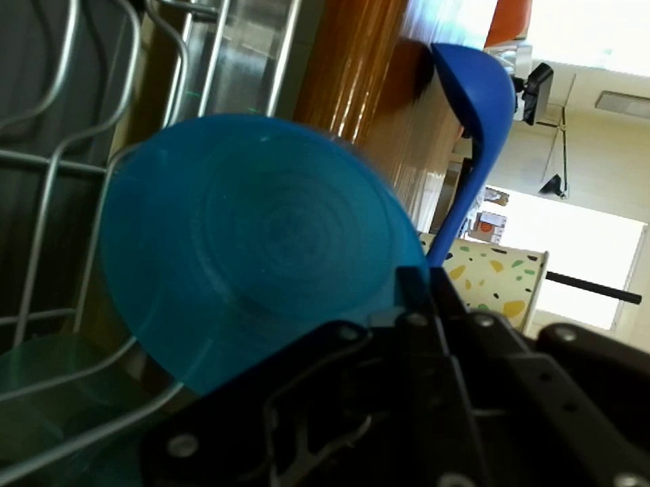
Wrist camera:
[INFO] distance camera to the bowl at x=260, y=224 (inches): 7.9
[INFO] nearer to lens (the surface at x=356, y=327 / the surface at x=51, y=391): surface at x=356, y=327
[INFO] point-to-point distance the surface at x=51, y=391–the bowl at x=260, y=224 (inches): 4.8
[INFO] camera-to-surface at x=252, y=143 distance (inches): 7.0
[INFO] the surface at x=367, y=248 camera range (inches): 7.6
